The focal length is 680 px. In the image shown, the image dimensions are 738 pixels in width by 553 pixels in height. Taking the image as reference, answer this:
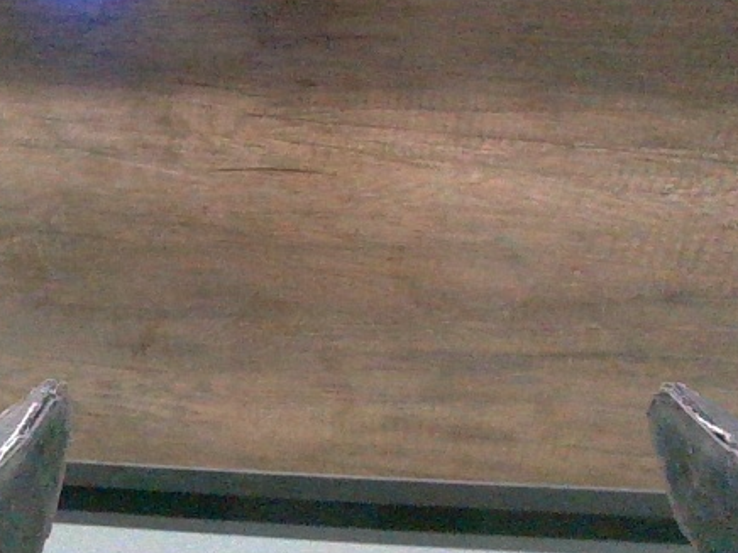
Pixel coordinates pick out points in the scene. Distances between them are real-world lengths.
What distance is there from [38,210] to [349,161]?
0.733 ft

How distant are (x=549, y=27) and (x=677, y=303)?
0.735ft

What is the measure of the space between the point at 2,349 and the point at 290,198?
0.27 meters

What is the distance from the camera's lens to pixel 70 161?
0.44 metres

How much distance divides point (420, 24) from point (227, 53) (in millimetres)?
117

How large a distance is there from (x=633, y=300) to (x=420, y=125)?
204 millimetres

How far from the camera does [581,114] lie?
0.43 metres

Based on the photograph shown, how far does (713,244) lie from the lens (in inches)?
18.74

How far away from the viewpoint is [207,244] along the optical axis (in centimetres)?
47.2

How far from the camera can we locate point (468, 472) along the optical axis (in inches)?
23.80

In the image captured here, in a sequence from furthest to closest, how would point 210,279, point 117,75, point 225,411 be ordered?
point 225,411 > point 210,279 > point 117,75

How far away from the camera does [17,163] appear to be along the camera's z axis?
43.5 cm

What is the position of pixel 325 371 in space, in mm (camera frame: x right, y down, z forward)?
(-35, 75, 536)

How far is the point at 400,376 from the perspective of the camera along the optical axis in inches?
21.22

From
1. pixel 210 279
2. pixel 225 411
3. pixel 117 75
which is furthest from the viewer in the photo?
pixel 225 411

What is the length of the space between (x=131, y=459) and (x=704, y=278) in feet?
1.59

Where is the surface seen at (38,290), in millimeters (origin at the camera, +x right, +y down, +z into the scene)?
(-251, 11, 489)

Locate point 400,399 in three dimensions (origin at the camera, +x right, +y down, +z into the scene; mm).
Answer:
(24, 100, 554)

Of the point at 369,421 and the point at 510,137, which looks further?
the point at 369,421

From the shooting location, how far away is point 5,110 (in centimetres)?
41.7

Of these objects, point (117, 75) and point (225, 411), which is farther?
point (225, 411)

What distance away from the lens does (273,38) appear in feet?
1.31

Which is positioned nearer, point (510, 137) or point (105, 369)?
point (510, 137)
